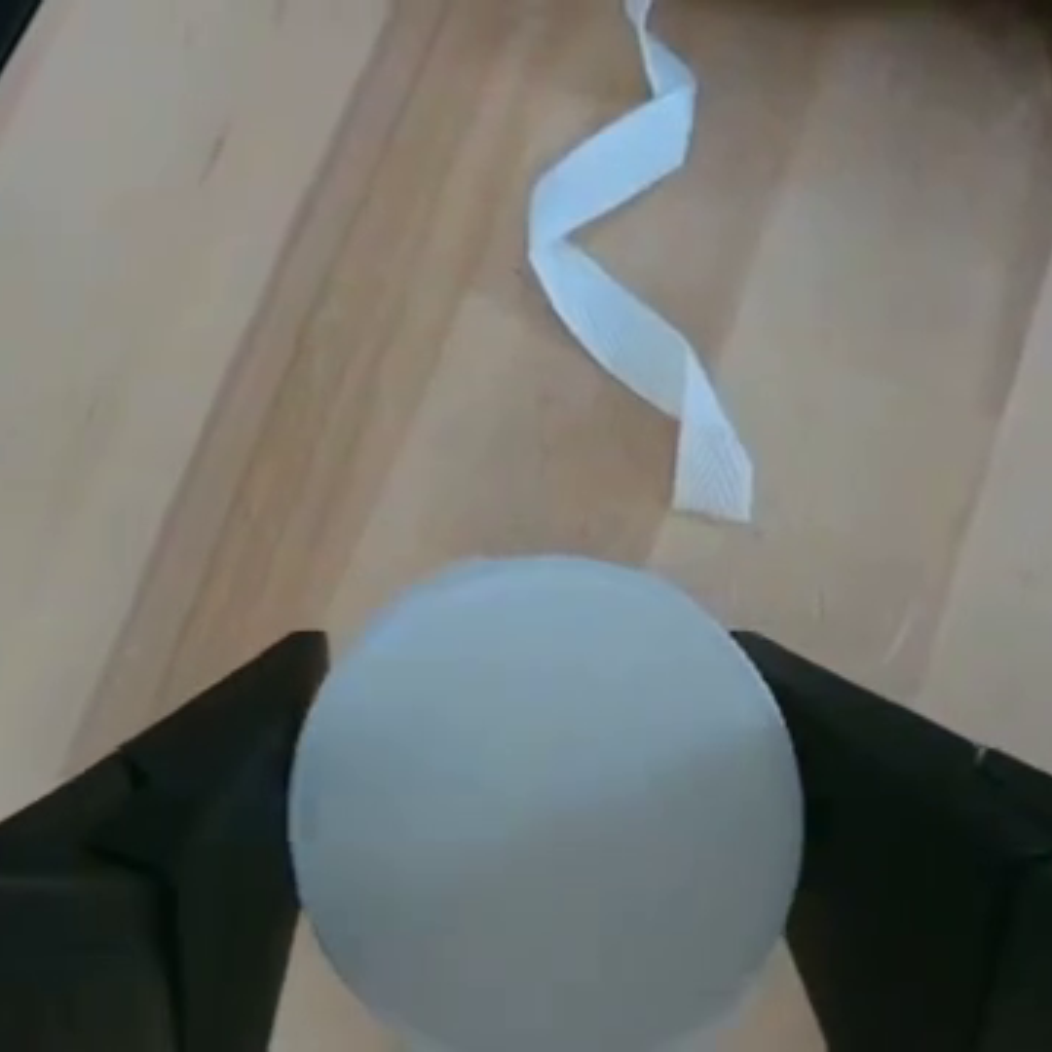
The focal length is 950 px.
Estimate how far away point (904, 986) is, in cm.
7.2
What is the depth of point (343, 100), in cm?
16.5
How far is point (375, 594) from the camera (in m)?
0.149
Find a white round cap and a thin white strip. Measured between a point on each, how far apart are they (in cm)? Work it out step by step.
White round cap: pixel (547, 793), depth ≈ 8.1 cm
Thin white strip: pixel (629, 156), depth ≈ 16.0 cm
Gap in the image plane ≈ 8.8 cm
Depth gap = 16.0 - 8.1 = 7.9 cm
Total distance = √(gap in the image plane² + depth gap²) = √(8.8² + 7.9²) = 11.8 cm
